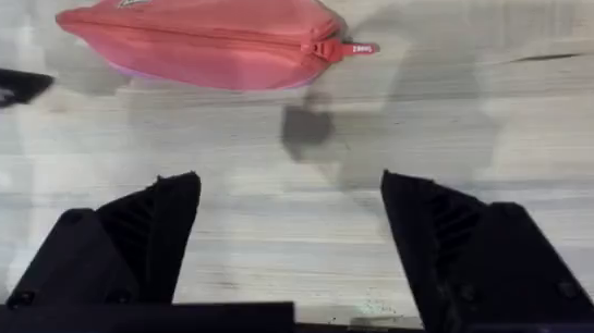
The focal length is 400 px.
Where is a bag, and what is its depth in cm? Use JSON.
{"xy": [229, 39], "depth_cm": 30.9}
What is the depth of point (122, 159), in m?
0.436
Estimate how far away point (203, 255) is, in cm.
44.6
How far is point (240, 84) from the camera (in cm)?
33.3
